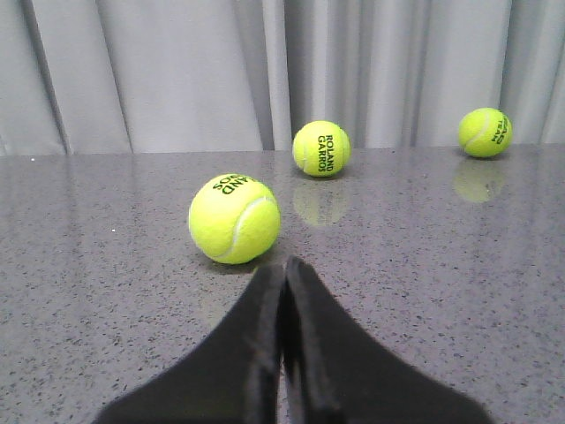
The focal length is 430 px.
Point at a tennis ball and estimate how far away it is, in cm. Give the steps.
Position in the image: (234, 215)
Edges: (194, 240), (273, 195)
Size in pixels = sqrt((273 - 194)^2 + (240 - 195)^2) = 91 px
True size: about 6.6 cm
Distance = focal length * true size / size in pixels = 430 * 6.6 / 91 = 31.2 cm
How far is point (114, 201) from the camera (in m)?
0.478
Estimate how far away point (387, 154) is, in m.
0.624
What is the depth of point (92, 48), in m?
0.604
